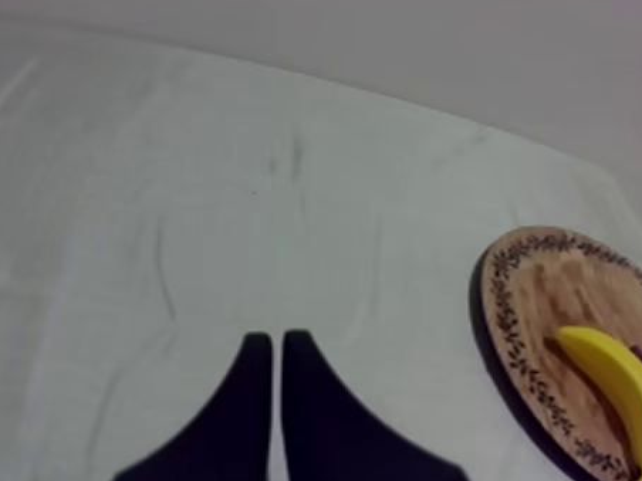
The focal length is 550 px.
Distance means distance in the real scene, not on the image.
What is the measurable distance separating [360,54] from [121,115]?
314mm

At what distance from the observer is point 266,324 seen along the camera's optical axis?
14.33 inches

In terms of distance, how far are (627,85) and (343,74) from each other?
0.42m

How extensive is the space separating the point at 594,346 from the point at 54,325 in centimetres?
39.0

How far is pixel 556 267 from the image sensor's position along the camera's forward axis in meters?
0.51

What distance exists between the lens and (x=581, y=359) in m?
0.40

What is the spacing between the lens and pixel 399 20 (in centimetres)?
63.0

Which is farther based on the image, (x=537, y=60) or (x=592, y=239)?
(x=537, y=60)

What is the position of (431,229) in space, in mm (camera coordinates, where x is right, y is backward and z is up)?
(100, -495, 10)

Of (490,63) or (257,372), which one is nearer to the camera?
(257,372)

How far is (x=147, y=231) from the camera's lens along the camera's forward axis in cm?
39.1

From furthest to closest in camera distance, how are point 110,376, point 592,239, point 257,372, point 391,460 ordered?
point 592,239
point 110,376
point 257,372
point 391,460

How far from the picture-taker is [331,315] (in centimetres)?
38.6

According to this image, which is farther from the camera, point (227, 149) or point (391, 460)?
point (227, 149)

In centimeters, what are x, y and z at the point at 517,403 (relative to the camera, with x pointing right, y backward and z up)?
(14.4, -36.8, -11.7)

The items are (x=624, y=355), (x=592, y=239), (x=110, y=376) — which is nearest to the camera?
(x=110, y=376)

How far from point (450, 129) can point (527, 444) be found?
428 millimetres

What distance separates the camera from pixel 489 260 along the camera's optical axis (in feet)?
1.53

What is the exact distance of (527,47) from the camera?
0.65 meters

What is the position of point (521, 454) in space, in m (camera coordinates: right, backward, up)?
(0.139, -0.337, -0.145)

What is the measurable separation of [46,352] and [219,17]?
0.47 metres

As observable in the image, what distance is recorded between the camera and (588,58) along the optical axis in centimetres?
65.7

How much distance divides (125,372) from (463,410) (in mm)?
222
